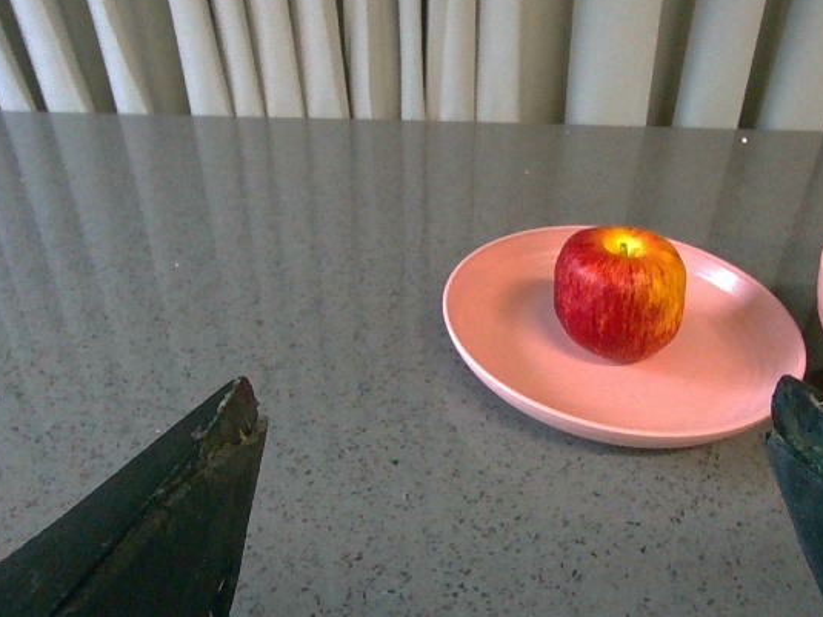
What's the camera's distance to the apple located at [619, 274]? That's 0.306 metres.
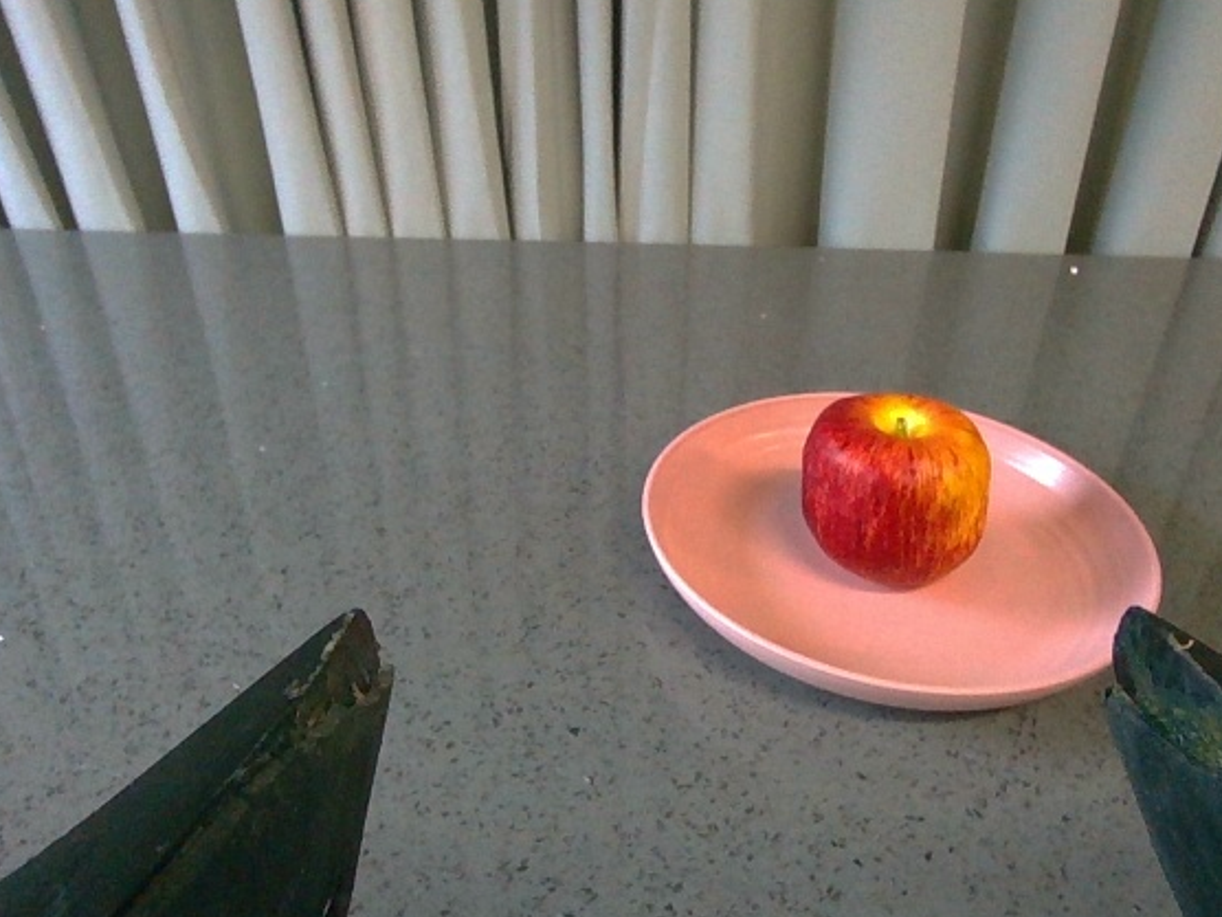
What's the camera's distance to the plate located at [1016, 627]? That's 0.318 metres.
